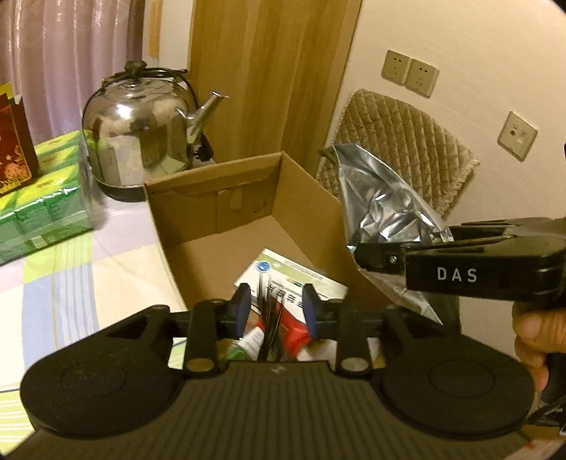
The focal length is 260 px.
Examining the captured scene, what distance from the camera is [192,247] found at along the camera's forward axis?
0.39m

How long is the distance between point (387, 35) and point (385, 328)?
793 mm

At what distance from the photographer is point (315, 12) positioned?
0.53 metres

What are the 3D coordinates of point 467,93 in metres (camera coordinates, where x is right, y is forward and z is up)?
(0.451, 0.452, 0.317)

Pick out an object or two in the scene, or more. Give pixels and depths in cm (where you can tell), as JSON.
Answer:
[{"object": "steel kettle", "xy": [142, 131], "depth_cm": 39.0}, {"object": "red packet", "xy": [295, 329], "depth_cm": 24.7}, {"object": "white-and-green printed carton", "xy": [301, 280]}, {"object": "black audio cable", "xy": [271, 318]}, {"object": "small white-and-green tube", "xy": [249, 341], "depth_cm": 22.1}, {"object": "open cardboard box", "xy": [248, 198], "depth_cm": 40.5}]

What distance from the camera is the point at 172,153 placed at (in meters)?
0.46

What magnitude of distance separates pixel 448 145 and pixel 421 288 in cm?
54.6

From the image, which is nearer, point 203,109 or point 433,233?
point 433,233

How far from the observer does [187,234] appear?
38.5 centimetres

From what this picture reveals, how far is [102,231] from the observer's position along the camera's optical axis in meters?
0.38

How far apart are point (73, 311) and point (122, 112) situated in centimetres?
32.5

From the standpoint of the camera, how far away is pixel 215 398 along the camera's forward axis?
4.8 cm

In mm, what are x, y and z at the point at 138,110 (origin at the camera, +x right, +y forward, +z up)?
(-237, 374, 195)

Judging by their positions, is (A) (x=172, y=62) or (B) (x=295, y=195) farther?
(A) (x=172, y=62)

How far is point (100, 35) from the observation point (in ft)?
2.47

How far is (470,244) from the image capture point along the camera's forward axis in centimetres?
10.6

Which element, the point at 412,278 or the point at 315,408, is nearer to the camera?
the point at 315,408

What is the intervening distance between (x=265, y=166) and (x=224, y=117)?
0.33 meters
